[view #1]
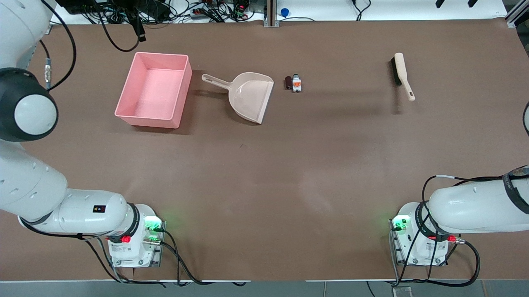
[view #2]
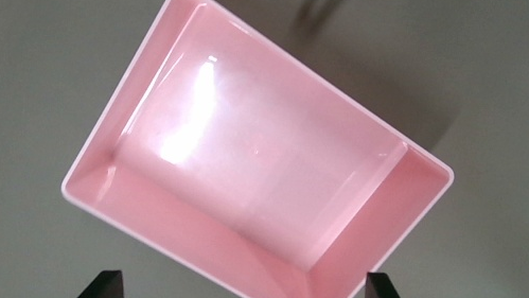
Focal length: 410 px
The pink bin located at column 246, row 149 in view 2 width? 32.2 cm
